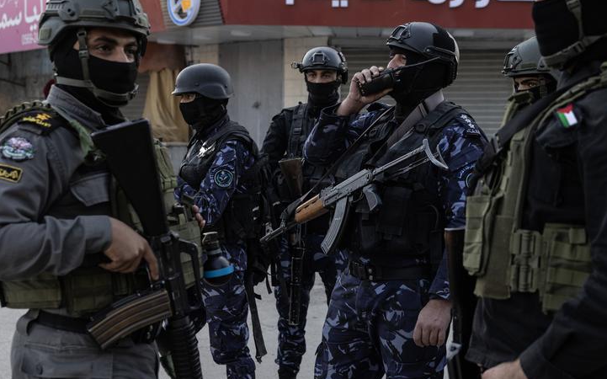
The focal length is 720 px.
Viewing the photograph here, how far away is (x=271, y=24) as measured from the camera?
32.1 feet

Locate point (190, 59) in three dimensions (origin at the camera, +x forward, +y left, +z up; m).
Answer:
(12.45, 1.93, 2.23)

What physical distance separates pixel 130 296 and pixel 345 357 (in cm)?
115

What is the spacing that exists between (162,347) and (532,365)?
50.2 inches

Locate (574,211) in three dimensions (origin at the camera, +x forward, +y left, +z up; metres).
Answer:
(1.61, -0.61, -0.05)

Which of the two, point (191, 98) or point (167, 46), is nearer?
point (191, 98)

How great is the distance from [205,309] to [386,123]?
155 centimetres

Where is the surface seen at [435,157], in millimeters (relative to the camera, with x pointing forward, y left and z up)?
(2839, -521, 124)

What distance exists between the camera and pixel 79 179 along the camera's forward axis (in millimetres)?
2108

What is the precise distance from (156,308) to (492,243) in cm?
99

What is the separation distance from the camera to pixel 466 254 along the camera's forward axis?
184cm

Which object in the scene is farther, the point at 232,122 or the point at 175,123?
the point at 175,123

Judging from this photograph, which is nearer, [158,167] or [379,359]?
[158,167]

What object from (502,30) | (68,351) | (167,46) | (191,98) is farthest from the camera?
(167,46)

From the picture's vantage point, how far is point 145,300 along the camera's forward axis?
6.93 ft

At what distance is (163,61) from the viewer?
40.4 ft

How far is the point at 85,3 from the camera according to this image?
2.22 meters

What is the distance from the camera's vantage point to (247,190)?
4.25 meters

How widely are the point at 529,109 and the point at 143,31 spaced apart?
1259mm

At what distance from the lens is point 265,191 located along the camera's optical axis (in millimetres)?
4669

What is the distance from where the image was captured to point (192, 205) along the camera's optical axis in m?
2.61

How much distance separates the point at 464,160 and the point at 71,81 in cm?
148

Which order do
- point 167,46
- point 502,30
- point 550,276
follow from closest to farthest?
point 550,276, point 502,30, point 167,46
